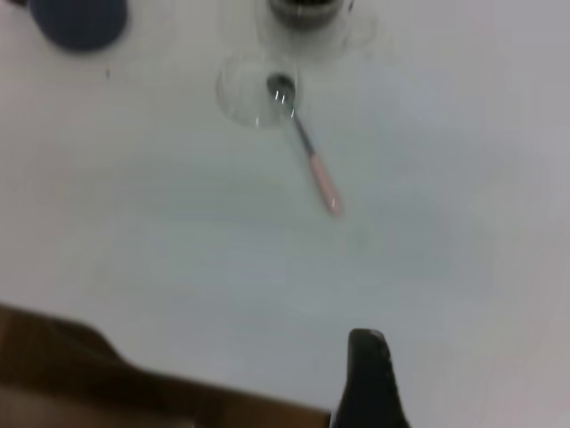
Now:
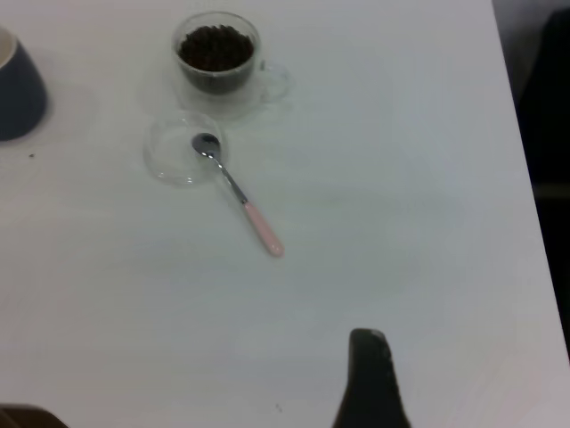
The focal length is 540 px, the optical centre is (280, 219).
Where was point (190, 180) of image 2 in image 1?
[257, 122]
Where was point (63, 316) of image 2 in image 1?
[122, 240]
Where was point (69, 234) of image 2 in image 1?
[134, 160]
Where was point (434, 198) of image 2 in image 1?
[512, 177]
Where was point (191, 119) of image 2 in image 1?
[269, 56]
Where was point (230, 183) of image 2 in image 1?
[299, 131]
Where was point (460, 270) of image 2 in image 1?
[526, 258]
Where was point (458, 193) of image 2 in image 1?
[538, 176]
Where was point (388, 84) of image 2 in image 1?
[484, 44]
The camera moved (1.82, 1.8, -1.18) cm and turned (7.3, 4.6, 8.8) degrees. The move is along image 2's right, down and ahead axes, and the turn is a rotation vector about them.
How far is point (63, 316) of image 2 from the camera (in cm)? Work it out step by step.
In image 1: (122, 240)
Lens distortion: small
With the camera's turn undone = (122, 240) rotated by (-7.3, -4.6, -8.8) degrees = (82, 340)
Disparity in y = 340 - 316 = 24 px
Pixels from centre = 340 - 219 = 121 px
Depth = (focal length * move down - pixels from centre * move ahead) / disparity = (540 * 1.8 - 121 * (-1.18)) / 24 = (972 - (-142.78)) / 24 = 1114.78 / 24 = 46.4 cm
